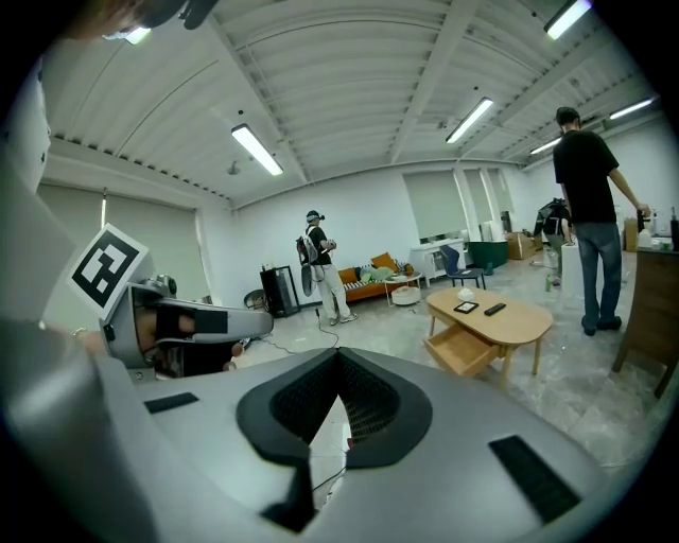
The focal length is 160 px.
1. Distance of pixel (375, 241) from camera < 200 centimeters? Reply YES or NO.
NO.
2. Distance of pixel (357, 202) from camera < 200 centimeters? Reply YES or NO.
NO.
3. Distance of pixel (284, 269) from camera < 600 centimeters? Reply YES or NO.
YES.
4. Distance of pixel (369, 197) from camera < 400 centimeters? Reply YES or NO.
YES.
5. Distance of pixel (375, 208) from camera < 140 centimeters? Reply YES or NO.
NO.
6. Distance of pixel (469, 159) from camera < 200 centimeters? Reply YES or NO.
NO.
